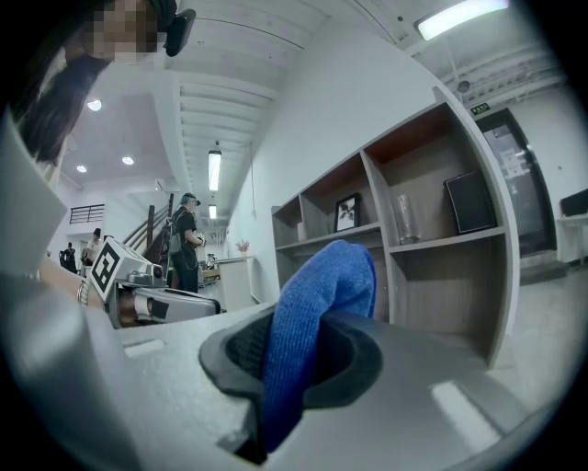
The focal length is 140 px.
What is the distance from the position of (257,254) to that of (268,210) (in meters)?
0.643

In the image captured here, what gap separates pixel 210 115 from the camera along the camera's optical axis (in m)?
1.371

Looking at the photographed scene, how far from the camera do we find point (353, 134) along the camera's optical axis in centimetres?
49.7

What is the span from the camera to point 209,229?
3.785 metres

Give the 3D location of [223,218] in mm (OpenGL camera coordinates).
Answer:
(-2084, 471, -3750)

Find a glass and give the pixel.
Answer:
(406, 218)

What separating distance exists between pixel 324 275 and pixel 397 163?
48.0cm

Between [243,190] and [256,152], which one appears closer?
[256,152]

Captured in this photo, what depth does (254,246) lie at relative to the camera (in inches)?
71.33

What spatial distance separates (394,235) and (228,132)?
2508 mm

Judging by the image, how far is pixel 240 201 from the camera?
2.565 metres

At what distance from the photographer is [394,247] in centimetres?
27.8

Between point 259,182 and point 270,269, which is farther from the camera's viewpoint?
point 259,182

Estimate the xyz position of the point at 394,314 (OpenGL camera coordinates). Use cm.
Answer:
(24.3, -19.5, -27.1)

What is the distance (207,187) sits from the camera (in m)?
3.047

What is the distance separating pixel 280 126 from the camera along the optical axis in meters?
1.090

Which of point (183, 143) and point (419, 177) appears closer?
point (419, 177)

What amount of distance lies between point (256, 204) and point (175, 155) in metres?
1.702
